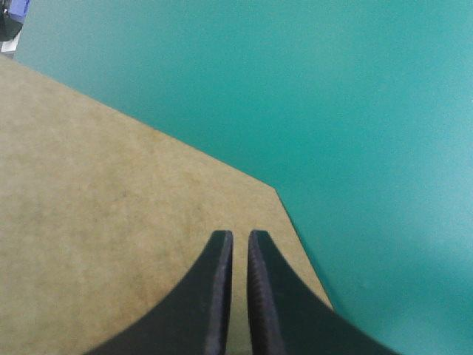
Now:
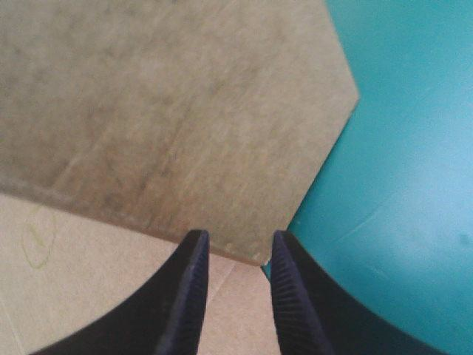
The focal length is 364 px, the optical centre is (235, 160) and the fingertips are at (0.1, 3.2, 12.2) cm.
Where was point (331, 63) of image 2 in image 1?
[237, 179]
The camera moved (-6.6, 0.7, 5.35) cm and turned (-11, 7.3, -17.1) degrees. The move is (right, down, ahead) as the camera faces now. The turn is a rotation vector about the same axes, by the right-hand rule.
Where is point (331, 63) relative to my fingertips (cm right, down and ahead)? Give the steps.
Same point in image 1: (237, 179)
Lens distortion: small
With the camera's turn undone = (237, 179) rotated by (11, -7.3, 17.1) degrees = (195, 102)
Parallax in x = 195 - 331 = -136 px
Pixels from centre = 195 - 235 = -40 px
Depth = (focal length × move right - pixels from centre × move ahead) / parallax = (364 × (-6.6) - (-40) × 5.35) / (-136) = (-2402.4 - (-214)) / (-136) = -2188.4 / (-136) = 16.1 cm
Right of the camera = (x - centre x) × depth / focal length = (331 - 235) × 16.1 / 364 = 4.2 cm
Down from the camera = (y - centre y) × depth / focal length = (63 - 160) × 16.1 / 364 = -4.3 cm
From the fingertips = (right, down, depth) - fingertips = (4.2, -4.3, 16.1) - (0.1, 3.2, 12.2) = (4.1, -7.5, 3.9) cm
Between the fingers? no
